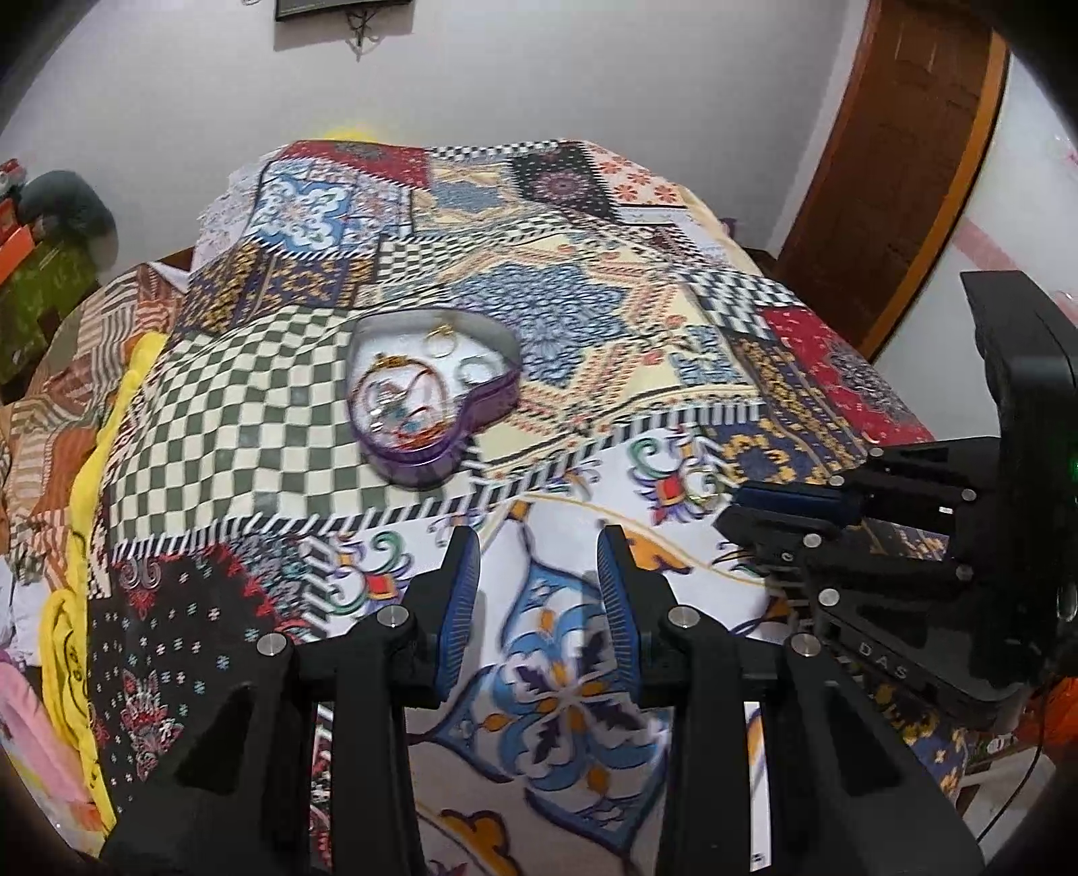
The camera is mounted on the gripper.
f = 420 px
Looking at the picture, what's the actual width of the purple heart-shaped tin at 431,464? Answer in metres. Maybe 0.095 m.
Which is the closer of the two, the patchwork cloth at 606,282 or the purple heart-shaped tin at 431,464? The purple heart-shaped tin, I think.
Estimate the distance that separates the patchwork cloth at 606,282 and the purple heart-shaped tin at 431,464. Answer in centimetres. Around 19.6 cm, point to point.
